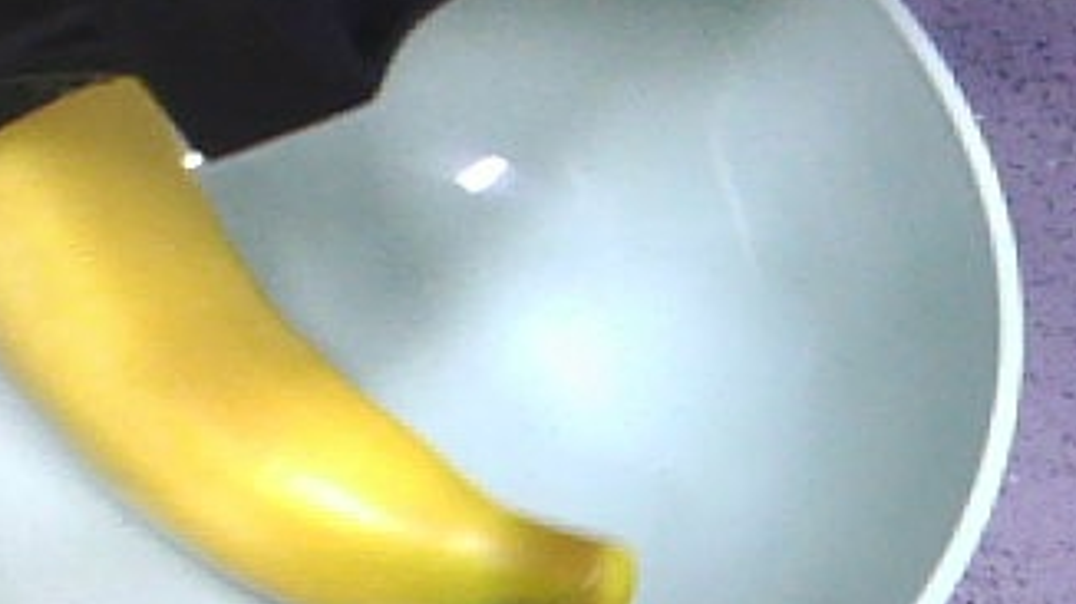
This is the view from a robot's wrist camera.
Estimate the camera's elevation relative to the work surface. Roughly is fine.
11 inches
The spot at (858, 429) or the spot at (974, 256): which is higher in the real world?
the spot at (974, 256)
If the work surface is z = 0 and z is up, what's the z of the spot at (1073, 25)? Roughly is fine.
0 inches
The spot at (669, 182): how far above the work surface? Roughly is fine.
2 inches
